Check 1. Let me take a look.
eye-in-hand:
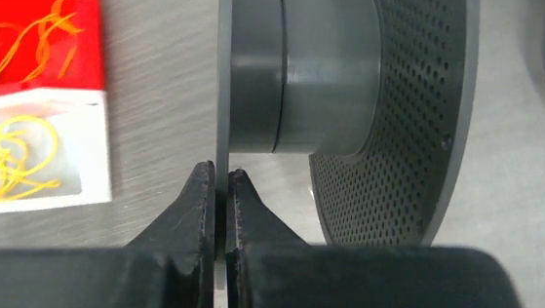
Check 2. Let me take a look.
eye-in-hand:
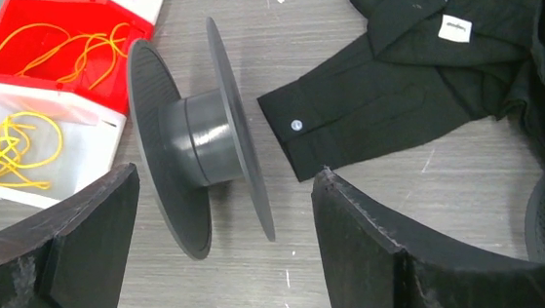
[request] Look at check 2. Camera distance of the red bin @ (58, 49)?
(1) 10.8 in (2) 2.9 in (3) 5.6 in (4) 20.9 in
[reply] (4)
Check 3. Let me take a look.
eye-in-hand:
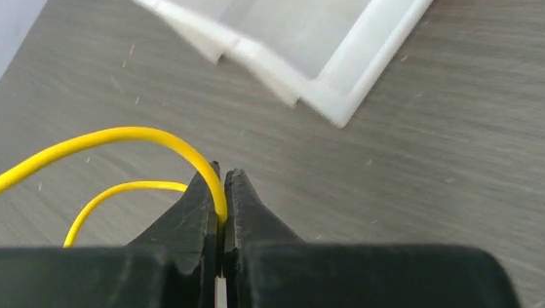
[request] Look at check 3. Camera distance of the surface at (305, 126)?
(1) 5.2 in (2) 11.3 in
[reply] (2)
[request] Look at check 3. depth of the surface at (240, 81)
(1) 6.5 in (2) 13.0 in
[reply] (2)
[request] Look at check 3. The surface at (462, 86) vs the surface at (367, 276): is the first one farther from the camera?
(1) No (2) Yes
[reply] (2)
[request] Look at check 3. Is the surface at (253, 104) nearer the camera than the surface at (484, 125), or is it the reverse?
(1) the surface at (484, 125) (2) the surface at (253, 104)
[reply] (1)
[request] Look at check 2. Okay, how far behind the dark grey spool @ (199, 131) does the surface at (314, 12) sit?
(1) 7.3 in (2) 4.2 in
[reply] (1)
